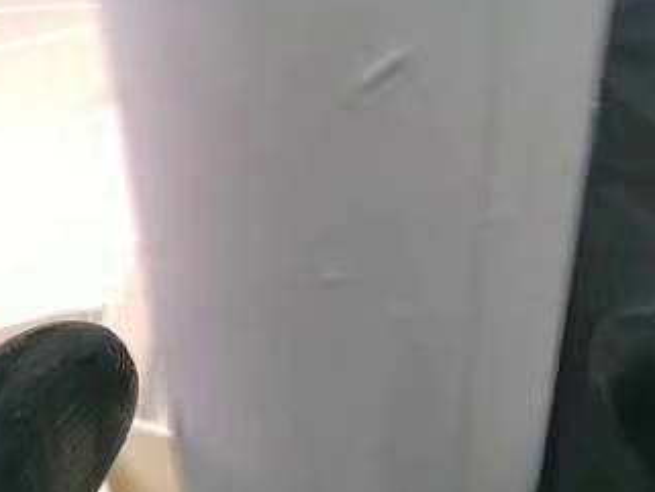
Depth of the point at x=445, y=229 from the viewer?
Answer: 6.6 cm.
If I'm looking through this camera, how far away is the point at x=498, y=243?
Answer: 6.7 cm.
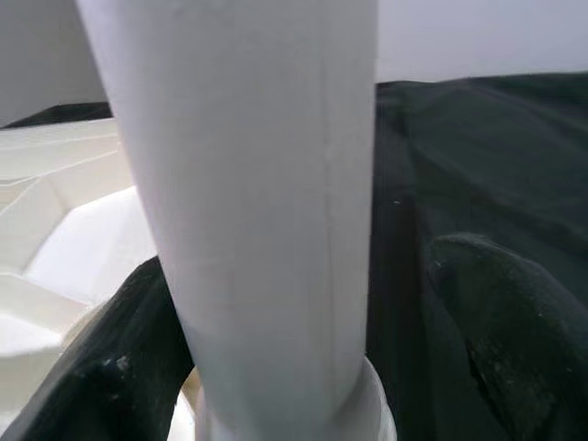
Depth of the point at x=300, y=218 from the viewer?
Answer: 5.3 cm.
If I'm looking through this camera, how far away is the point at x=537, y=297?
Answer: 6.5 cm.
